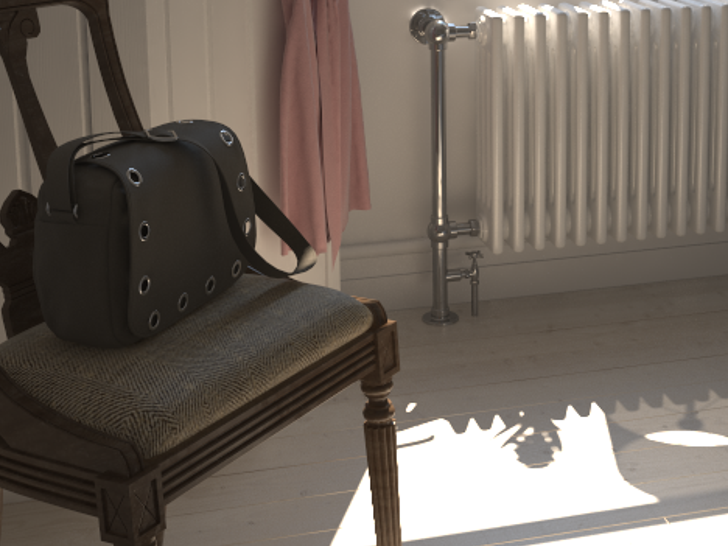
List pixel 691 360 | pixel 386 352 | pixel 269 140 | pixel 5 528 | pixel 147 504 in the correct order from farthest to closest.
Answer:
pixel 691 360
pixel 269 140
pixel 5 528
pixel 386 352
pixel 147 504

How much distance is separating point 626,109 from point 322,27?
0.78m

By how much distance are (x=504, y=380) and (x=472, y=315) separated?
13.6 inches

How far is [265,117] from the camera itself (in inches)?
97.9

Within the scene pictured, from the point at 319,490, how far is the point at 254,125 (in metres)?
0.63

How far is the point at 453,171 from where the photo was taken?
3.06 meters

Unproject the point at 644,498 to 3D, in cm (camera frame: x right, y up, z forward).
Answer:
(46, -36, 230)

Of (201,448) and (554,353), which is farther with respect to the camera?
(554,353)

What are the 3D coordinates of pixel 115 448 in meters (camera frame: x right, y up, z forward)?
(-0.26, -0.18, 1.54)

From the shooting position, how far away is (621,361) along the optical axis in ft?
9.24

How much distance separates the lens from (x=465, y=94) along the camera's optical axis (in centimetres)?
301

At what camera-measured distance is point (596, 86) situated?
2904mm

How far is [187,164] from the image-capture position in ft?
5.68

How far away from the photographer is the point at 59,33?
2165 mm

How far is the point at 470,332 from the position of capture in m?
2.99

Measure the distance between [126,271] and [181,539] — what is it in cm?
72

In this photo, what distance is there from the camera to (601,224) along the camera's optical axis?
2993mm

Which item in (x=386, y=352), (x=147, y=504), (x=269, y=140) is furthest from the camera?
(x=269, y=140)

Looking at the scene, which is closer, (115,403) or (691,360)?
(115,403)

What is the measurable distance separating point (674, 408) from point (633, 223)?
1.83 ft

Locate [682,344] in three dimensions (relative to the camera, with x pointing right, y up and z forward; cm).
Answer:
(66, -15, 289)

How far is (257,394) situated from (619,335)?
141 centimetres

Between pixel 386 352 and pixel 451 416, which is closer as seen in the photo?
pixel 386 352
